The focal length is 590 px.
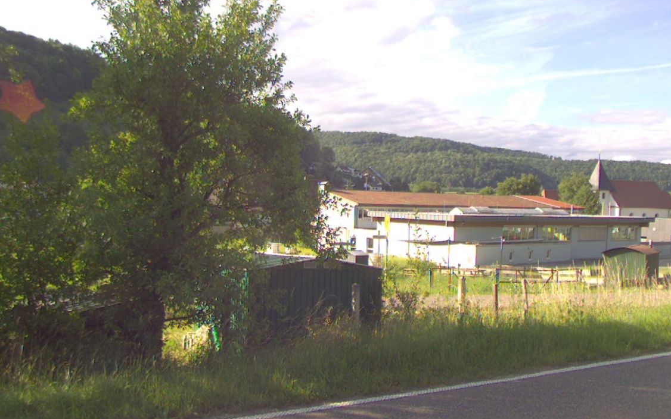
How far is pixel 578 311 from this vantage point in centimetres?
943

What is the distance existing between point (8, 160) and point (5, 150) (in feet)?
0.95

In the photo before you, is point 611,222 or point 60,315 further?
point 611,222

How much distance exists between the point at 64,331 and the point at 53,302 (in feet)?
2.65

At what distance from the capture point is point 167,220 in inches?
238

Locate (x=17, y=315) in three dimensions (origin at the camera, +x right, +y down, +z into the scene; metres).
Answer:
(-3.53, 1.13, 6.21)

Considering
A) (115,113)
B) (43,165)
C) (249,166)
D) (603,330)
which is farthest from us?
(603,330)

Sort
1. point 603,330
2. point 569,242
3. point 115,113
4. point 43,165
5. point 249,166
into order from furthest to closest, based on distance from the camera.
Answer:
1. point 569,242
2. point 603,330
3. point 249,166
4. point 115,113
5. point 43,165

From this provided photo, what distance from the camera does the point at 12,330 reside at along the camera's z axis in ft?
20.0

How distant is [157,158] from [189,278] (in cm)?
185

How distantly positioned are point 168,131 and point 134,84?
0.91 metres

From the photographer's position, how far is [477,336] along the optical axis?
23.8 feet

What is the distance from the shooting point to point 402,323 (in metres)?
8.37

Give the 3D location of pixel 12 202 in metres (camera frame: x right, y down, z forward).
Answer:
(-3.44, -0.08, 6.00)

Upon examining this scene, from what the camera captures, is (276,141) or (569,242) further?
(569,242)

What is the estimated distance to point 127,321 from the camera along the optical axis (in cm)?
623

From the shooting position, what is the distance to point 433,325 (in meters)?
7.80

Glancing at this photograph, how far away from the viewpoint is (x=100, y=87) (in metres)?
6.69

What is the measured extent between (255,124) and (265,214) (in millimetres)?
1194

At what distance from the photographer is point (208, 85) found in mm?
6183

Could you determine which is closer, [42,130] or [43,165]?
[43,165]

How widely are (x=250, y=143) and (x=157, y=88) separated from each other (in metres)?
1.41

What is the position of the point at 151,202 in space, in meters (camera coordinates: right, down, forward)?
(-2.06, -0.08, 6.38)
